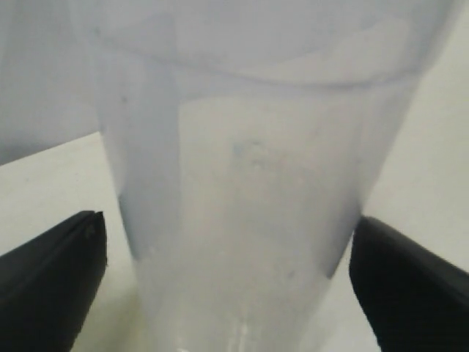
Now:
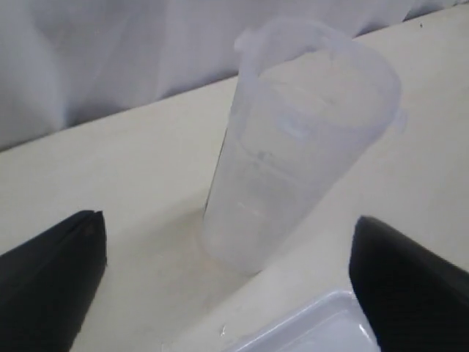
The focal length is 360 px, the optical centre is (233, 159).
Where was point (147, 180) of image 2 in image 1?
hidden
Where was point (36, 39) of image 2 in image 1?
out of view
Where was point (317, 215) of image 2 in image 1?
hidden
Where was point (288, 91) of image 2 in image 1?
out of view
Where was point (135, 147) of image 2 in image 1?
[51, 194]
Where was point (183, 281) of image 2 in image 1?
out of view
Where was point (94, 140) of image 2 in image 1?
out of view
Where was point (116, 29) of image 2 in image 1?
out of view
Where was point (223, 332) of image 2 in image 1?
out of view
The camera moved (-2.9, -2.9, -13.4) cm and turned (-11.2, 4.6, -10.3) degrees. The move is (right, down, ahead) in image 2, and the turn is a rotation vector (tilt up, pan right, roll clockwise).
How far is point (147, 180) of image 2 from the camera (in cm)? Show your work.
Same point in image 1: hidden, so can't triangulate
Depth ≈ 31.2 cm
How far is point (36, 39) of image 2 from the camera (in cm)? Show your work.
Same point in image 1: out of view, so can't triangulate
Depth ≈ 25.3 cm
